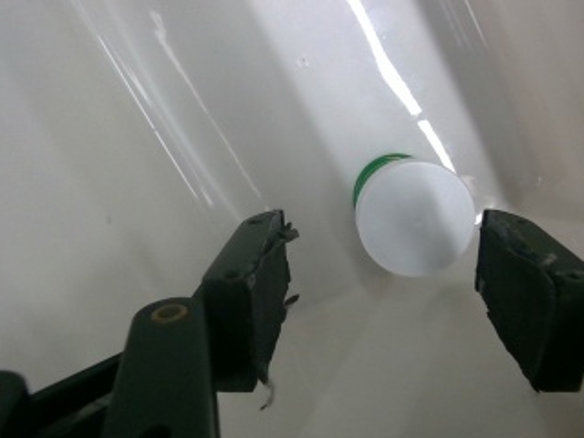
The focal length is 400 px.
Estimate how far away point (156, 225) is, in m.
0.19
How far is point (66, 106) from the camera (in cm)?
17.7
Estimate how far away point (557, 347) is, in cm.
7.5
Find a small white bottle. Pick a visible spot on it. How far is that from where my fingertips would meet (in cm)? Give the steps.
Where the fingertips would meet: at (382, 241), depth ≈ 11.2 cm
Small white bottle: at (413, 218), depth ≈ 13.7 cm
Ahead = object depth - fingertip depth = 13.7 - 11.2 = 2.5 cm
Right of the fingertips ≈ 1.2 cm
Down from the fingertips ≈ -0.7 cm
Straight-line distance = √(ahead² + right² + down²) = √(2.5² + 1.2² + (-0.7)²) = 2.9 cm
